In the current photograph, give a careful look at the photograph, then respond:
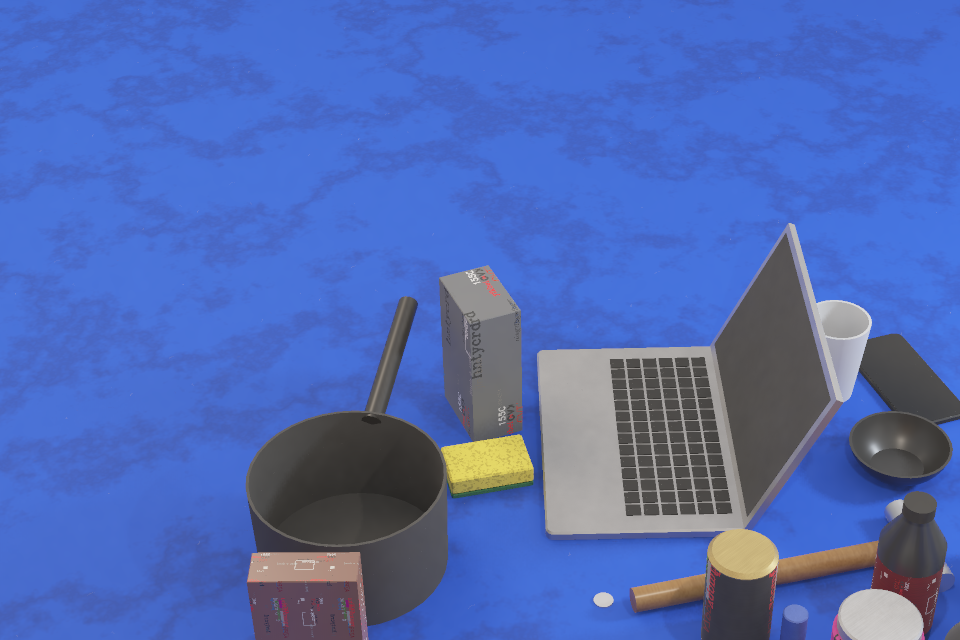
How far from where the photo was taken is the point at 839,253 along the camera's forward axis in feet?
7.07

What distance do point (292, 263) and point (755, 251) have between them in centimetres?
59.6

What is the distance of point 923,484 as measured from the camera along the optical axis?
180.9cm

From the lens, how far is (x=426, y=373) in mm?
1981

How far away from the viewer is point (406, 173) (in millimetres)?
2336

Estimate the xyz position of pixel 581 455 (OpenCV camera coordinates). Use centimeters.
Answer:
(11.1, 14.8, 184.1)

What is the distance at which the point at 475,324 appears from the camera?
1780 mm

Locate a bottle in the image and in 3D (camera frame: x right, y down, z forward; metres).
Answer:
[912,556], at (0.399, 0.218, 1.554)

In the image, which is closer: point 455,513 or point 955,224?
point 455,513

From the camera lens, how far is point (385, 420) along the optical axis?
5.733ft

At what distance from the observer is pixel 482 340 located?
5.893ft

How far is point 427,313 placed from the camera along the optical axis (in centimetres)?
207.6

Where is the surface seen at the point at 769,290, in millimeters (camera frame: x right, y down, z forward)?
(323, -33, 1876)

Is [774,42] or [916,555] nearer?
[916,555]

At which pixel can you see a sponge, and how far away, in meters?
(487, 466), 1.810 meters

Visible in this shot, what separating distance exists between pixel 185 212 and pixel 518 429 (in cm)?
64.0

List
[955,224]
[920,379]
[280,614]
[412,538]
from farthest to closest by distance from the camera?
[955,224] → [920,379] → [412,538] → [280,614]

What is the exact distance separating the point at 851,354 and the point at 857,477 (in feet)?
0.46

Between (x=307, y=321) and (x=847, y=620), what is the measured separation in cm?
82.5
